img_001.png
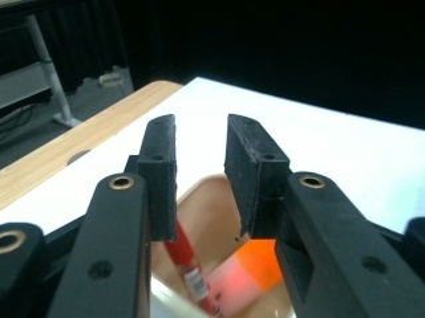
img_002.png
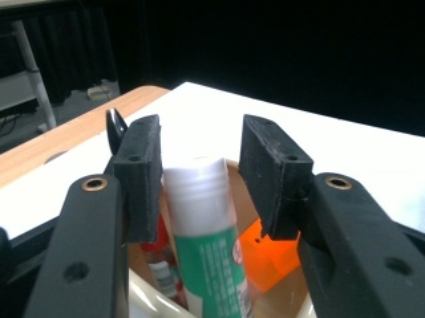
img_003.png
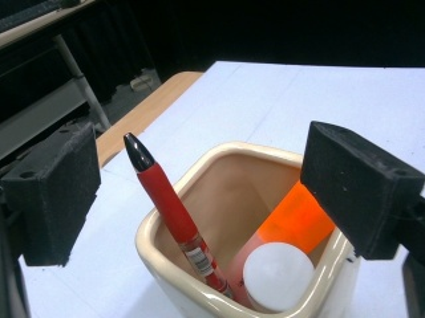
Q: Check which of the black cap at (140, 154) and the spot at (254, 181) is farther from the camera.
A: the spot at (254, 181)
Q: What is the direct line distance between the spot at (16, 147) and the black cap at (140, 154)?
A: 163.3 cm
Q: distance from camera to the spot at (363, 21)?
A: 78.9 cm
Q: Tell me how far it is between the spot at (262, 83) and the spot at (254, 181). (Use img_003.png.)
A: 28.5 cm
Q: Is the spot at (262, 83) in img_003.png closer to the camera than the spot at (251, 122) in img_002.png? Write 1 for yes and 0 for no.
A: 0
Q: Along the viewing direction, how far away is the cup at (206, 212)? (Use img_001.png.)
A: 17.9 cm
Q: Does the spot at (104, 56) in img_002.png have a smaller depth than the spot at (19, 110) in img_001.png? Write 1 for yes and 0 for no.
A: 0
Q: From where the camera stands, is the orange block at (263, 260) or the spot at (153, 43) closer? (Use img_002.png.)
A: the orange block at (263, 260)
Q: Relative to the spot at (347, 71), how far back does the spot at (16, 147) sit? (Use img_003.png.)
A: 101.7 cm
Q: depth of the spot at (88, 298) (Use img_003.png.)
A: 22.6 cm
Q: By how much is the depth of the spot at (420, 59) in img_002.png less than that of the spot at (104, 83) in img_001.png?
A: 134.0 cm
